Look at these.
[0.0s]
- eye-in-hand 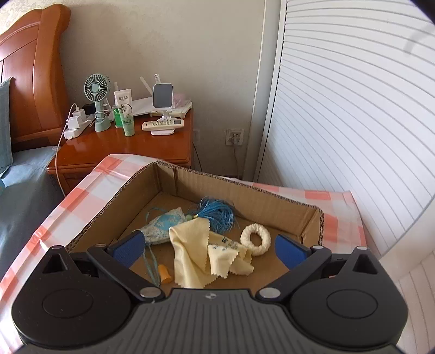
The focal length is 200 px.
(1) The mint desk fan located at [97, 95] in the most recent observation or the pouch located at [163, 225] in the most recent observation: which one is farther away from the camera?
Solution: the mint desk fan
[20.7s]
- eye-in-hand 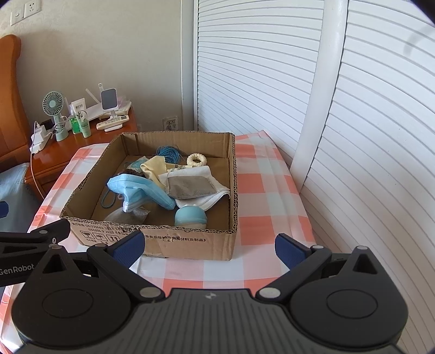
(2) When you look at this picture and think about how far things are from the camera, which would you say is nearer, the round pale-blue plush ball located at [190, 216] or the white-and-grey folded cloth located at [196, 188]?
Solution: the round pale-blue plush ball
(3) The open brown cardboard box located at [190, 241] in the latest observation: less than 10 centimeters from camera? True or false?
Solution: false
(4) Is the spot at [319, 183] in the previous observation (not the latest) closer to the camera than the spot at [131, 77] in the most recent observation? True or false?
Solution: true
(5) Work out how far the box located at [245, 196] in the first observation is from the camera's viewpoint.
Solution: 27.5 centimeters
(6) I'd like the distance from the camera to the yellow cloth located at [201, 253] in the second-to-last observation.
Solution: 23.6 centimeters
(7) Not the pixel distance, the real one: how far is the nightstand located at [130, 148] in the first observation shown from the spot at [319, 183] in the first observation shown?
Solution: 54.6 centimeters
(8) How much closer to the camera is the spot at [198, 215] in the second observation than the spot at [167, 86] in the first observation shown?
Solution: 29.1 centimeters
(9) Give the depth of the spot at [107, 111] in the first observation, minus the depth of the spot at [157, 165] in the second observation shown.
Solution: 27.0 centimeters
